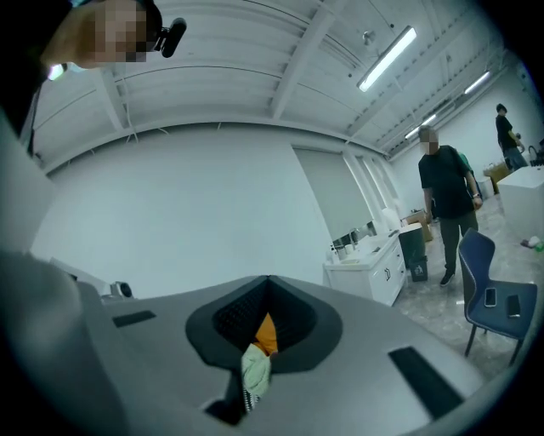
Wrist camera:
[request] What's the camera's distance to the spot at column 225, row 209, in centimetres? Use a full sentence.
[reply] Measured from the camera, the spot at column 225, row 209 is 112 cm away.
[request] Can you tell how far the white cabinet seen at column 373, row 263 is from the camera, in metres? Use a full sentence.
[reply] The camera sees the white cabinet seen at column 373, row 263 at a depth of 0.83 m.
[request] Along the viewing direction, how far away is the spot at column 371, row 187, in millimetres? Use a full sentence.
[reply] The estimated depth of the spot at column 371, row 187 from the camera is 2243 mm.
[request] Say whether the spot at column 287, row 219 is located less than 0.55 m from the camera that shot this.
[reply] no
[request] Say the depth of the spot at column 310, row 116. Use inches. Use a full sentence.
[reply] The spot at column 310, row 116 lies at roughly 71 in from the camera.
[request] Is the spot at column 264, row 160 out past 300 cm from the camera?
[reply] no
